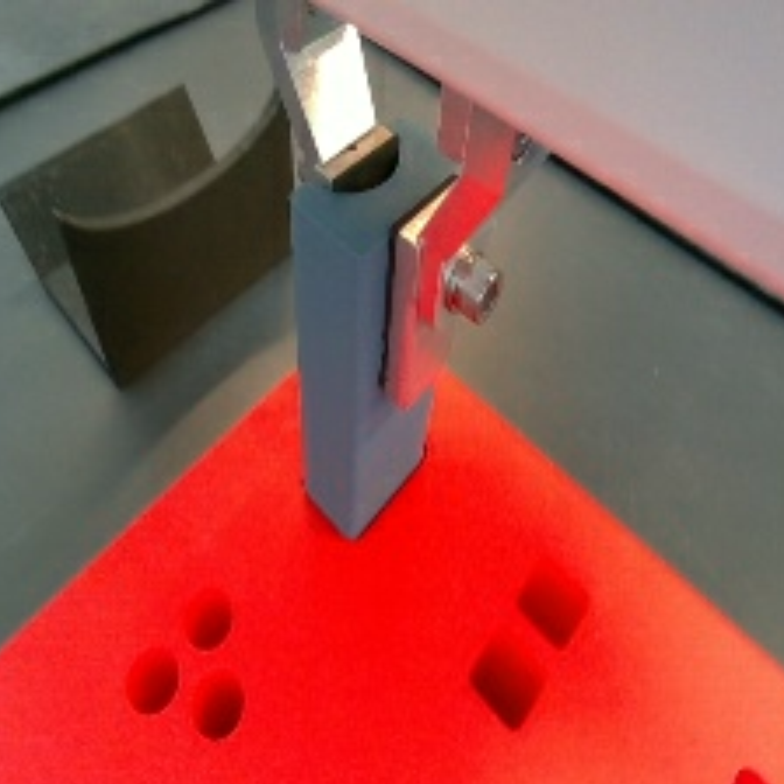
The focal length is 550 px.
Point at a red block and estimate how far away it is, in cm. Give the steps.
Pixel: (495, 687)
Opposite edges: (19, 636), (740, 636)
Size in the image = 740 - 19 = 721 px
Real size ~ 21.8 cm
Depth = focal length * real size / size in the image = 550 * 21.8 / 721 = 16.6 cm
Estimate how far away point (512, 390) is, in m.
0.274
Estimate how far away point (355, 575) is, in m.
0.174
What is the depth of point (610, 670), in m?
0.161
